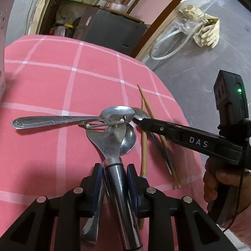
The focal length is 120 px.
(1) camera to the pink checked desk at pixel (40, 80) distance pls
[A] 5.8 inches [B] 17.8 inches [C] 10.2 inches [D] 31.3 inches
Solution: [A]
(2) What's the camera's distance to the flat spoon handle at pixel (92, 222)?
[A] 0.3 inches [B] 0.7 inches [C] 1.5 inches [D] 3.1 inches
Solution: [D]
(3) What is the Euclidean distance between the point at (68, 211) and the peeler at pixel (114, 176)?
[A] 1.3 inches [B] 2.4 inches
Solution: [B]
(4) Please report the distance between the lens and the peeler at pixel (114, 176).
[A] 7.9 inches [B] 4.2 inches
Solution: [B]
